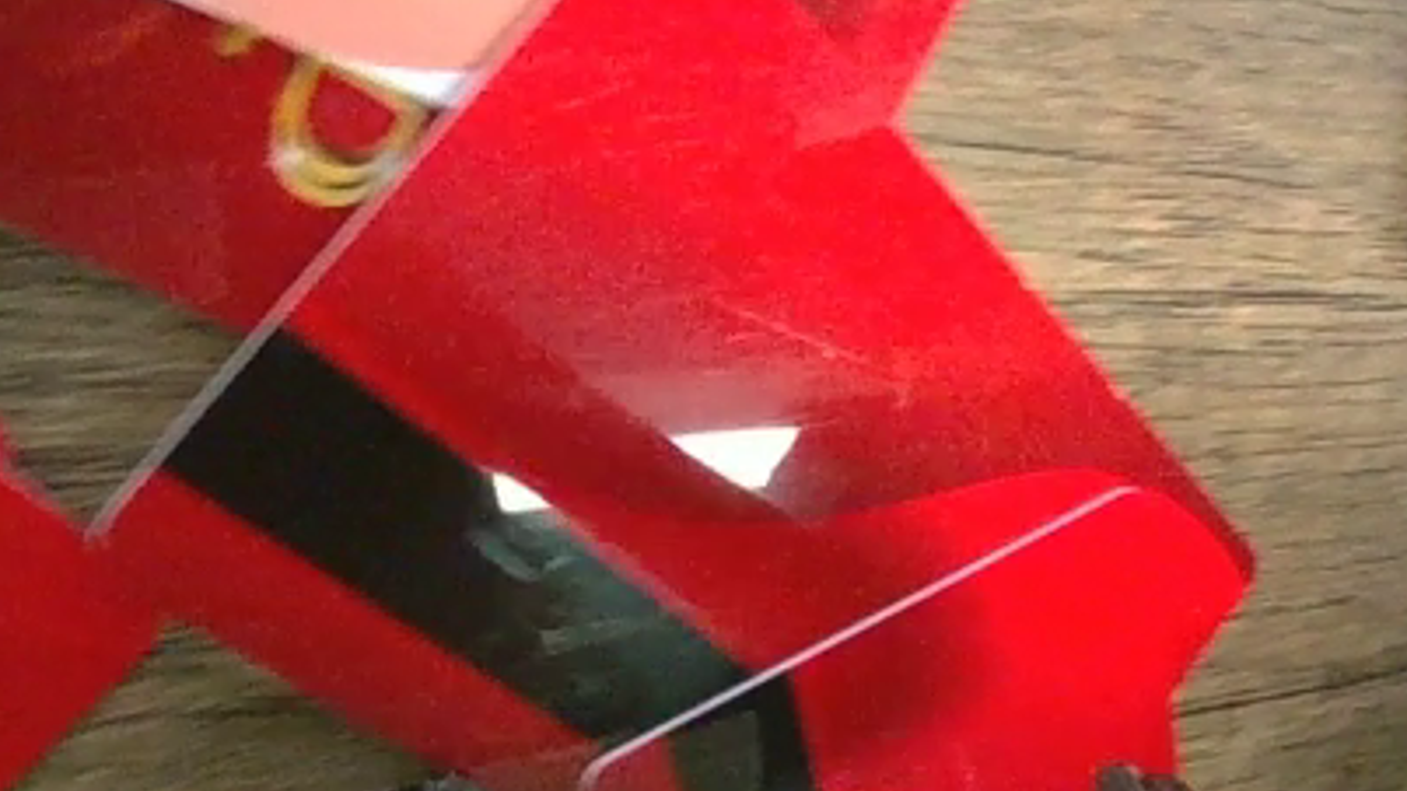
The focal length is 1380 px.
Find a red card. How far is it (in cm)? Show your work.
Pixel: (722, 330)
Edge pixels: (439, 758), (964, 210)
Span in pixels = sqrt((964 - 439)^2 + (758 - 210)^2) = 759 px
True span: about 5.4 cm
Distance = focal length * true span / span in pixels = 1380 * 5.4 / 759 = 9.8 cm
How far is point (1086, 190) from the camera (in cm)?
10.9
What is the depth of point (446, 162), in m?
0.08
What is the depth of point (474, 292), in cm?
8.7
